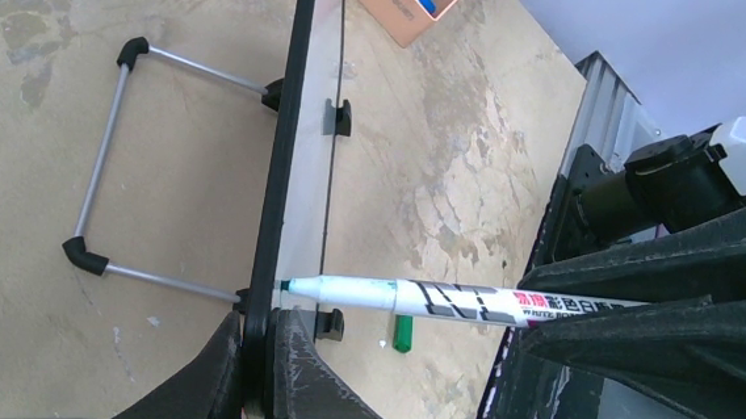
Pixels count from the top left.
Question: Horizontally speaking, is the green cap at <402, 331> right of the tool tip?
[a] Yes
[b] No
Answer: [a] Yes

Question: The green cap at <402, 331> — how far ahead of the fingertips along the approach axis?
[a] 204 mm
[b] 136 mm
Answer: [b] 136 mm

